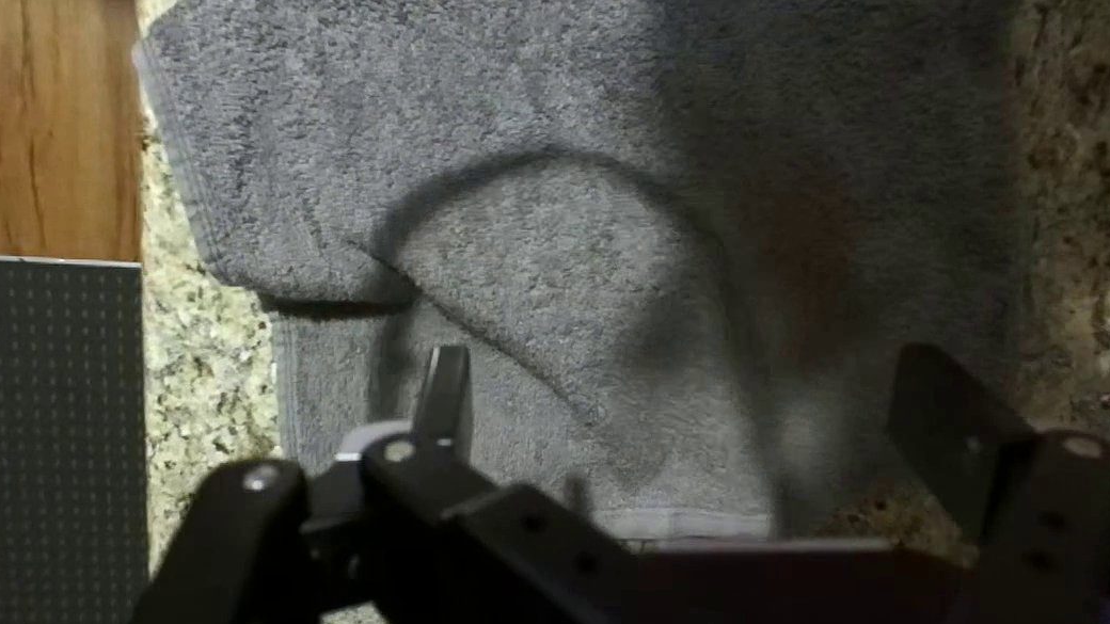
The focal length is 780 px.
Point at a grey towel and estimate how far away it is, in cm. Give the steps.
Location: (600, 144)
Edges: (193, 225), (1011, 225)
Size in the image = 1011 - 193 = 818 px
True size ~ 38.8 cm
Distance from the camera = focal length * true size / size in the image = 780 * 38.8 / 818 = 37.0 cm
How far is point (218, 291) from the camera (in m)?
0.38
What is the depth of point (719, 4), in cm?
37.0
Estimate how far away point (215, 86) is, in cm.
33.3
